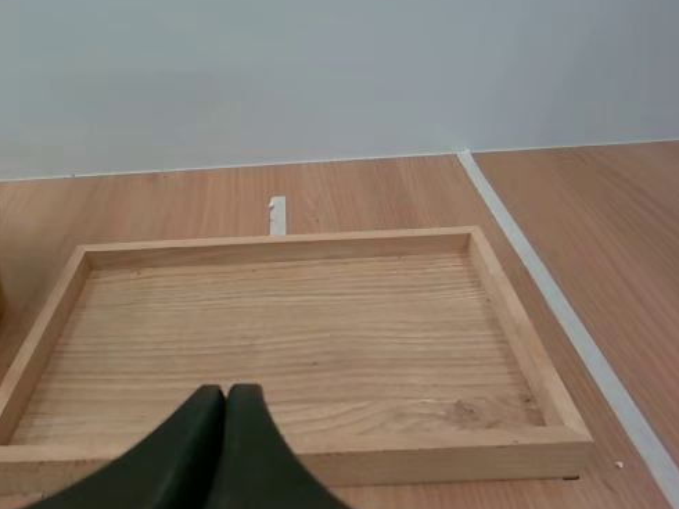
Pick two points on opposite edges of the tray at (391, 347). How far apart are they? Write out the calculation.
True size: about 25.9 cm
Opposite edges: (9, 372), (544, 351)
Size in pixels = sqrt((544 - 9)^2 + (372 - 351)^2) = 535 px
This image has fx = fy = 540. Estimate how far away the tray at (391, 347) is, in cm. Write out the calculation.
Distance = focal length * true size / size in pixels = 540 * 25.9 / 535 = 26.1 cm
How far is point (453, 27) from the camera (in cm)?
40.9
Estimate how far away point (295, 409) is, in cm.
25.3
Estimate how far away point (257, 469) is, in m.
0.077
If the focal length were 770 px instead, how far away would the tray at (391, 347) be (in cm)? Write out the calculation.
Distance = focal length * true size / size in pixels = 770 * 25.9 / 535 = 37.3 cm
